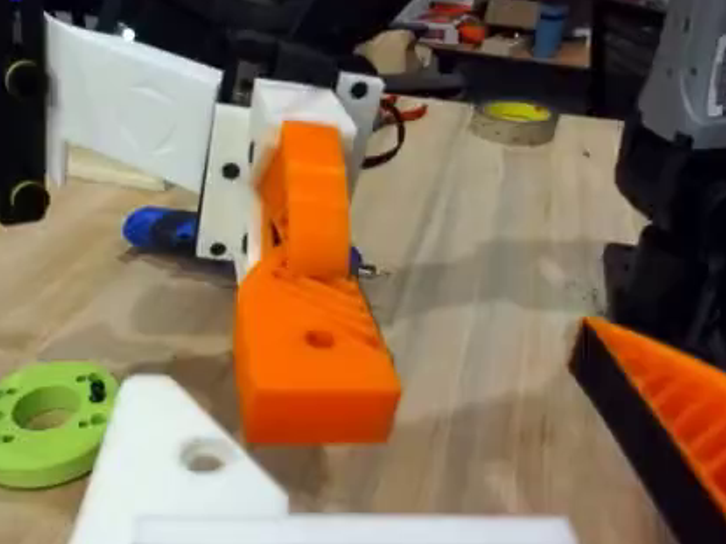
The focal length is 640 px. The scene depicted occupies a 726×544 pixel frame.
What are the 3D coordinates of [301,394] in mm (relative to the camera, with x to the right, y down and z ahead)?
(-14, 29, 149)

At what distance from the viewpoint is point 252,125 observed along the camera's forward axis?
0.235 m

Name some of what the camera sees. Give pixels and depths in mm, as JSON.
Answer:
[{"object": "bare holder", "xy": [188, 480], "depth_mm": 126}]

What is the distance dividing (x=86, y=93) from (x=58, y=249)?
0.289 meters

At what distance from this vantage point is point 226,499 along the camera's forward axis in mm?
124

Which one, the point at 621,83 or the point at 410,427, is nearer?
the point at 410,427

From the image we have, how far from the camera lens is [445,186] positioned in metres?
0.701

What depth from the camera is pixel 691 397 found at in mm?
176

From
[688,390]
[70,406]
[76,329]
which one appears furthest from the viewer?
[76,329]

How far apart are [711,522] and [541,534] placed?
0.060 meters

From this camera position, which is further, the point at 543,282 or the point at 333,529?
the point at 543,282

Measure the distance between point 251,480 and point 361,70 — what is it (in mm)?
188

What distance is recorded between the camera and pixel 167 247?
0.520 metres

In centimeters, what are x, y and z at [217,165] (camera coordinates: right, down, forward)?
(-6.2, -4.5, 26.6)

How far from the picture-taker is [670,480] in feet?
0.529

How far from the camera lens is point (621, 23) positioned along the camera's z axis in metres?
1.494

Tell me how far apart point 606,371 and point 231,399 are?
0.817ft

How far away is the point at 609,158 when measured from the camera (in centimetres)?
79.8
